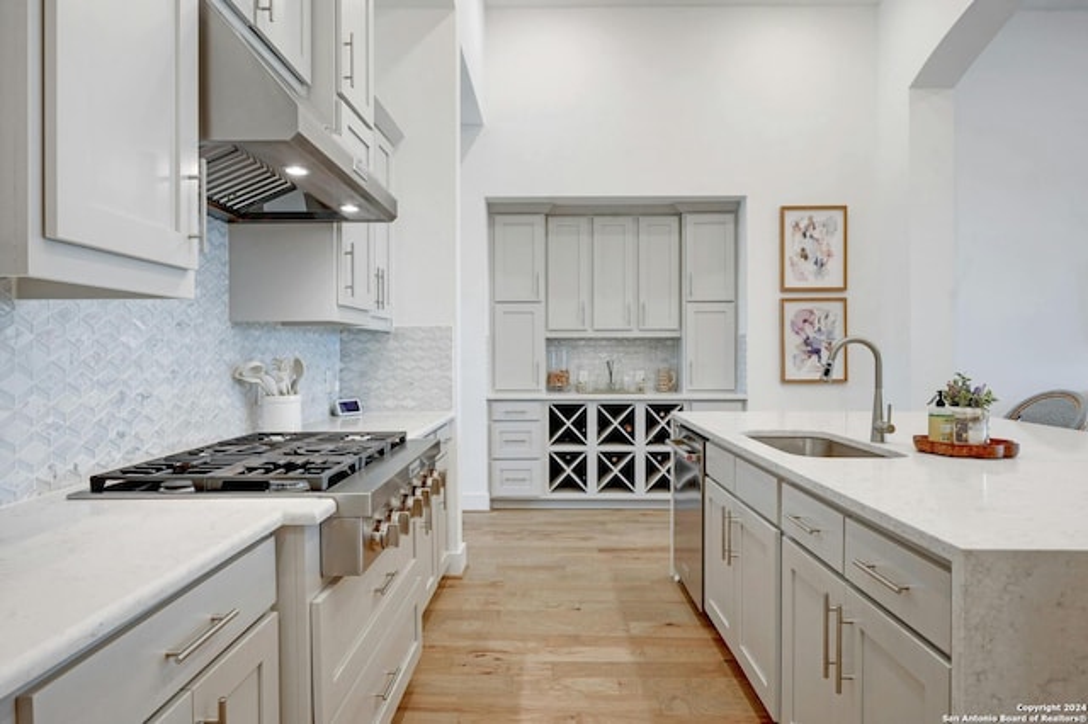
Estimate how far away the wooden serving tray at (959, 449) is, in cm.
197.2
